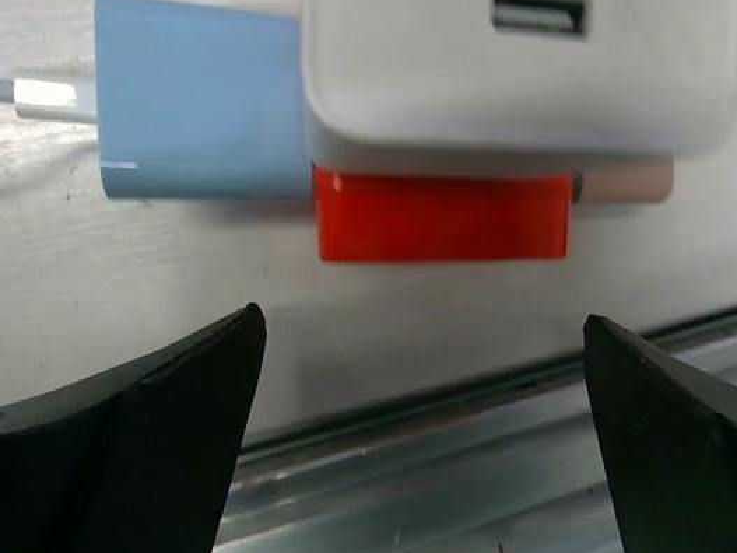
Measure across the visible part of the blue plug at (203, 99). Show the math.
Real size: about 4.1 cm
Opposite edges: (202, 197), (204, 6)
Size in pixels = sqrt((204 - 202)^2 + (197 - 6)^2) = 191 px
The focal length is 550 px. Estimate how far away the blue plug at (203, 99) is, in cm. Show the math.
Distance = focal length * real size / size in pixels = 550 * 4.1 / 191 = 11.8 cm
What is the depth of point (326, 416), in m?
0.180
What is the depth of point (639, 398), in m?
0.106
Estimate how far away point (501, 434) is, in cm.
19.4
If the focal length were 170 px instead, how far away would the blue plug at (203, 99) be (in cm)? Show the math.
Distance = focal length * real size / size in pixels = 170 * 4.1 / 191 = 3.6 cm
